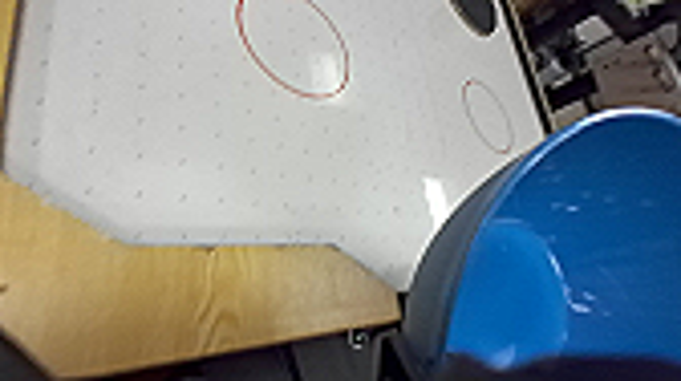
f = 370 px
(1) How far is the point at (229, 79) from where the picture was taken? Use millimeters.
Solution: approx. 290 mm
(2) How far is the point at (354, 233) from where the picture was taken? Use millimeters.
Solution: approx. 312 mm
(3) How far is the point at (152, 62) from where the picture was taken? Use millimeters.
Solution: approx. 258 mm
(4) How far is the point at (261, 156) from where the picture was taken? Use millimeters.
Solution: approx. 281 mm
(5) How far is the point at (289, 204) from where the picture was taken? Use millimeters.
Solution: approx. 282 mm
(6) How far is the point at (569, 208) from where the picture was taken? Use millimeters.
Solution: approx. 172 mm
